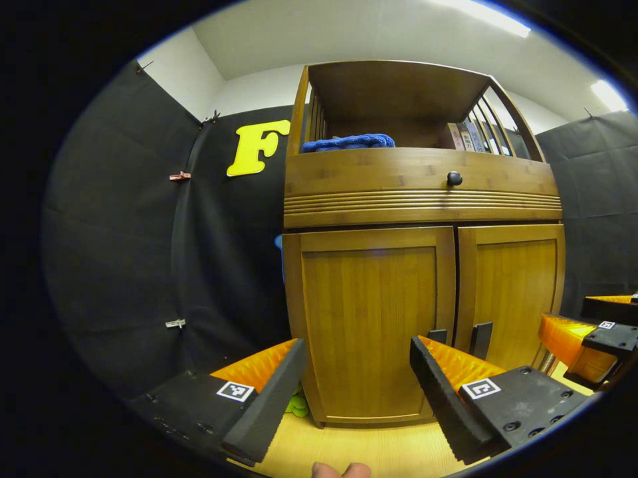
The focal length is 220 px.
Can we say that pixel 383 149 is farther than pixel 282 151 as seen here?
No

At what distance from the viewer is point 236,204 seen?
2.709 feet

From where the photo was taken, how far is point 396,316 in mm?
300

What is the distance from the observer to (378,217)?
1.021 ft

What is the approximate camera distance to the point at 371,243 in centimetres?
31.2

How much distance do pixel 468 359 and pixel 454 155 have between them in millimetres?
355

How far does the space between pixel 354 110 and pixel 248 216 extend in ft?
2.012

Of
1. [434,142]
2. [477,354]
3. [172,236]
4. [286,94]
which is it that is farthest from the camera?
[286,94]

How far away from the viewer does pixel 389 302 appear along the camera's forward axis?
0.999 feet

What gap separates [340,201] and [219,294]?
750mm

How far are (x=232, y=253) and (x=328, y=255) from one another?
0.615 meters

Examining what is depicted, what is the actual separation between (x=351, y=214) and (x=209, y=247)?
727 millimetres

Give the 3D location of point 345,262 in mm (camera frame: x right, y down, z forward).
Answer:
(41, 41, 322)

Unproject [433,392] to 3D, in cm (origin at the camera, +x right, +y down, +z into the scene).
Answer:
(5.3, 9.0, 6.9)

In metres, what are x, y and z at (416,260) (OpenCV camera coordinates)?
(0.148, 0.038, 0.298)

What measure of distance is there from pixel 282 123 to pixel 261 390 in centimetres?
103.5

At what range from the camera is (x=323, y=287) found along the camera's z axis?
1.075 ft

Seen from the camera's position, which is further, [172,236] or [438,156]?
[172,236]

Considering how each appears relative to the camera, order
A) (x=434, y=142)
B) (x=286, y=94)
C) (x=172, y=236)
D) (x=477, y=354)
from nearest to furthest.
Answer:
(x=477, y=354) < (x=434, y=142) < (x=172, y=236) < (x=286, y=94)

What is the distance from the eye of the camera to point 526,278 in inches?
9.46

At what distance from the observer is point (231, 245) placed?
81.9cm

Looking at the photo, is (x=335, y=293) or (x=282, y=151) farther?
(x=282, y=151)

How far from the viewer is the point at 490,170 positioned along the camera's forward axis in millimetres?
266
